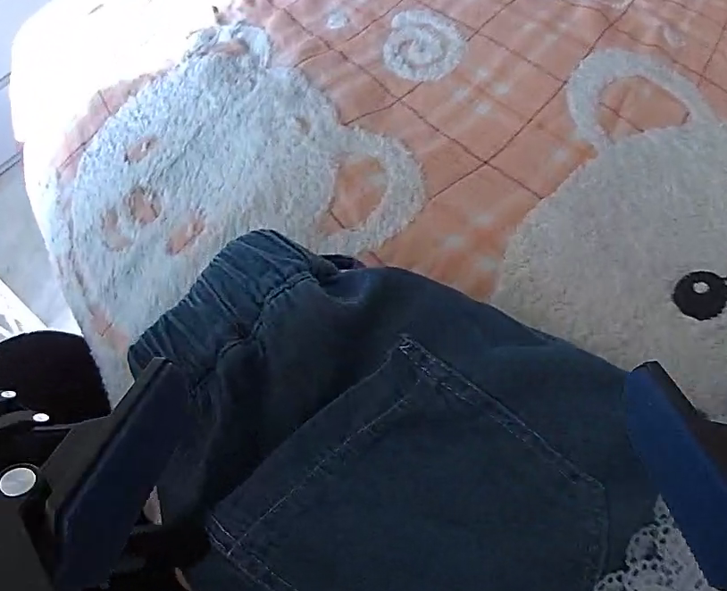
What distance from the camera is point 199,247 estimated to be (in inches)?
10.82

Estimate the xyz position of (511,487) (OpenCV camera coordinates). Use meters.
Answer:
(0.048, 0.066, 0.173)

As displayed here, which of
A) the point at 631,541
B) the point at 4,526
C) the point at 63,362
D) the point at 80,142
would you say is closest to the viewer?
the point at 4,526

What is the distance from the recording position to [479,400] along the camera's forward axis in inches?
7.29

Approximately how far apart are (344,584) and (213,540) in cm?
4.5

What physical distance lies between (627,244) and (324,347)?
15.4cm

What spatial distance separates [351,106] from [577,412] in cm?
22.1

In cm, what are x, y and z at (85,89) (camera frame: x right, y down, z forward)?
(-23.1, -15.8, 38.3)

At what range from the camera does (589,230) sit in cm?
24.5

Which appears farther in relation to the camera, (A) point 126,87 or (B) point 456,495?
(A) point 126,87

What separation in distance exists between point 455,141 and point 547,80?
0.076 meters

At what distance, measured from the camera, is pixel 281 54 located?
13.98 inches

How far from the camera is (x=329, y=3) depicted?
1.259 feet

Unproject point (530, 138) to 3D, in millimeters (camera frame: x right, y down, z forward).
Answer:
(92, -85, 282)

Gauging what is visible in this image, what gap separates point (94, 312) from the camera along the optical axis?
0.926 ft

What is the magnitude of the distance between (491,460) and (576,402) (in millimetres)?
38

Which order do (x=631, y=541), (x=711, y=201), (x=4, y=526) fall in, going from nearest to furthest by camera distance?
(x=4, y=526) → (x=631, y=541) → (x=711, y=201)

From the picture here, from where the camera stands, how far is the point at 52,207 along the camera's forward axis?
334mm

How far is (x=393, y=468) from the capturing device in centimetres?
17.7

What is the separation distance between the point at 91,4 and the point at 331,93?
14.69 inches

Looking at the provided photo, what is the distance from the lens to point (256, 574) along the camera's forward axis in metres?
0.163

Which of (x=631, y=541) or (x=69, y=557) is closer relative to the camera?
(x=69, y=557)

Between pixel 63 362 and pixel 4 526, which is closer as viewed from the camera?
pixel 4 526
